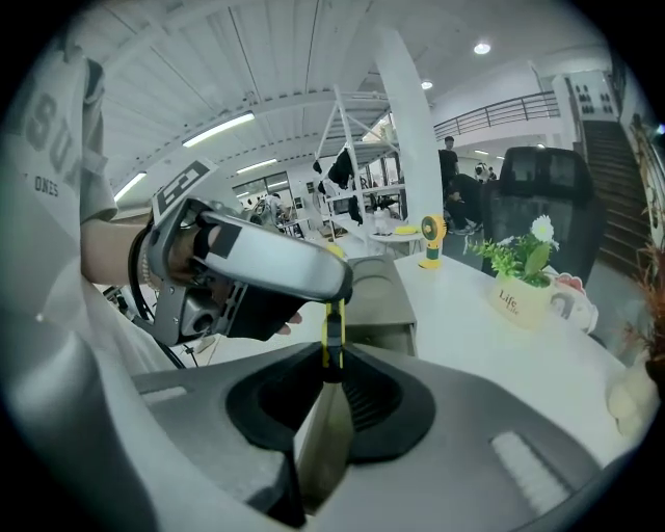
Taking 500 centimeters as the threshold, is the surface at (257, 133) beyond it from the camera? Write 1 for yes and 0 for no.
0
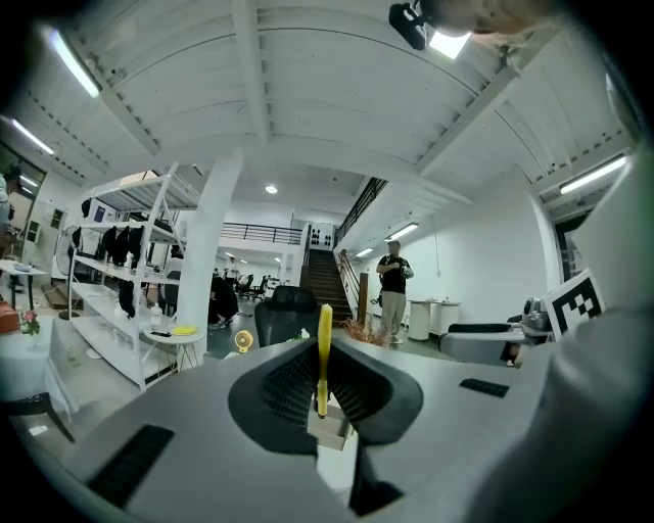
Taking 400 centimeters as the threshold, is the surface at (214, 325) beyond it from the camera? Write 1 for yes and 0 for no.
0
